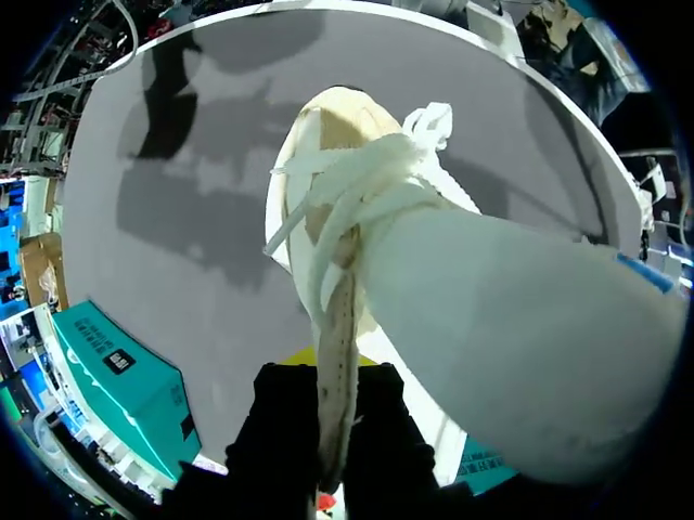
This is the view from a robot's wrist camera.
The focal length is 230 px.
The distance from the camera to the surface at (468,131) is 7.9 inches.
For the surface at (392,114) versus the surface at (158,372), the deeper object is the surface at (158,372).
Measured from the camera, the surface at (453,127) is 8.0 inches away.
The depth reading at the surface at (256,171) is 9.0 inches.
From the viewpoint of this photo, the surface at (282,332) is 10.2 inches away.
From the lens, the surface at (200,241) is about 9.8 inches away.
